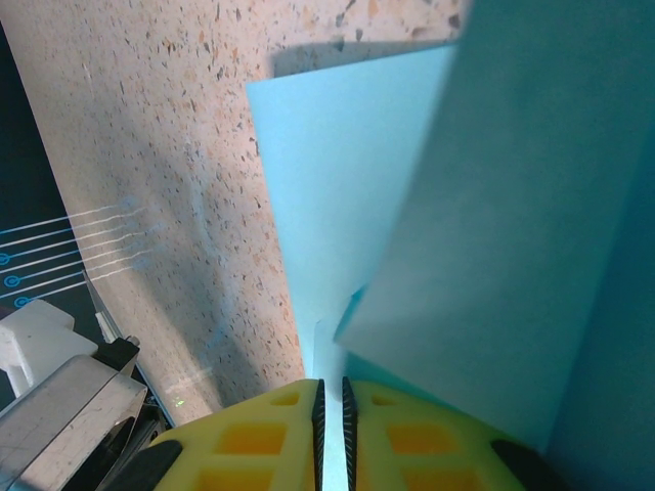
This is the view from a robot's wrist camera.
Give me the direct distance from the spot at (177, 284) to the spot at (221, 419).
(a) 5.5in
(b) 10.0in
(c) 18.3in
a
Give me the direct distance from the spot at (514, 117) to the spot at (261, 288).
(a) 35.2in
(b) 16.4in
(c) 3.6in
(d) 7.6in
c
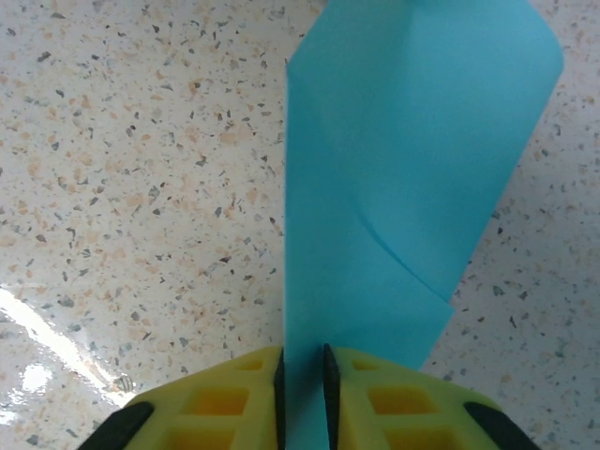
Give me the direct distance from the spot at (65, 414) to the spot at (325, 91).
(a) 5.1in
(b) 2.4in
a
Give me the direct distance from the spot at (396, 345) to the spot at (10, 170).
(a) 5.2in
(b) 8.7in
a
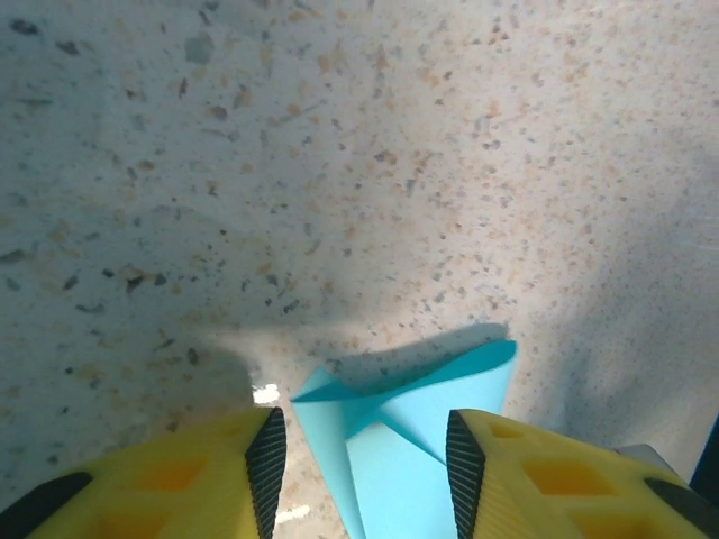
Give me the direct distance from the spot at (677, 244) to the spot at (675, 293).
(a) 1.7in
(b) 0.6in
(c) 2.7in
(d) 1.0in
a
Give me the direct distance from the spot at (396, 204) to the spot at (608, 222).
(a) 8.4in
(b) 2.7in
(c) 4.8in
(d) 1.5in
c
